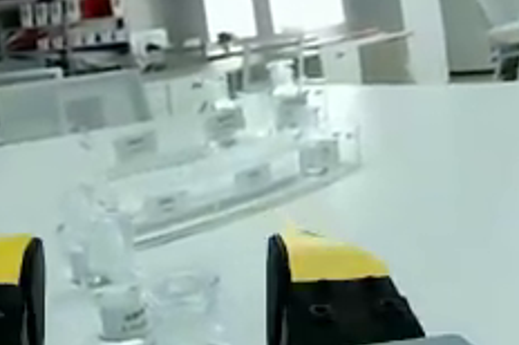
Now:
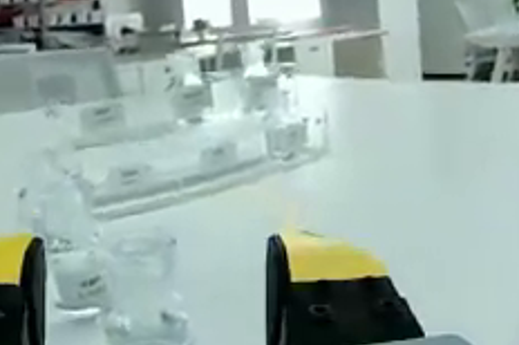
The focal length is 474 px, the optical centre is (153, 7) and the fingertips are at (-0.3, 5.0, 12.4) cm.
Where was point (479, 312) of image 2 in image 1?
[505, 321]
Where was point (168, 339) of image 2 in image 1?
out of view
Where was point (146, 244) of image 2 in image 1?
[191, 282]
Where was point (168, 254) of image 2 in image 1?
[211, 291]
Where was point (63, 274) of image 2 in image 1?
[107, 308]
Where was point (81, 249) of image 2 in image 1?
[123, 284]
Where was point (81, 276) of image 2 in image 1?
[124, 310]
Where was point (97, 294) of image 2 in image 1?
[140, 328]
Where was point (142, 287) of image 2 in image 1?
[187, 324]
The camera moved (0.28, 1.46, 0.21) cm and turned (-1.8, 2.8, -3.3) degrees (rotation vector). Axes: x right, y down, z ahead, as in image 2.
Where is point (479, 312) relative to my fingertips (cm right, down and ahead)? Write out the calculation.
In image 1: (505, 321)
Lens distortion: too large to triangulate
Depth ≈ 18.5 cm
Right of the camera ≈ 19.2 cm
Down from the camera ≈ 17.9 cm
Offset = (right, down, depth) - fingertips = (19.2, 17.9, 18.5) - (-0.3, 5.0, 12.4) = (19.5, 12.9, 6.1) cm
Between the fingers? no
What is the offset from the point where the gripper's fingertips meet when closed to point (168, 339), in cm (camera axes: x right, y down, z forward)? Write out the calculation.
In image 1: out of view, so can't triangulate
Depth ≈ 17.6 cm
Right of the camera ≈ 0.7 cm
Down from the camera ≈ 15.0 cm
Offset = (right, down, depth) - fingertips = (0.7, 15.0, 17.6) - (-0.3, 5.0, 12.4) = (1.0, 10.0, 5.2) cm
Between the fingers? no
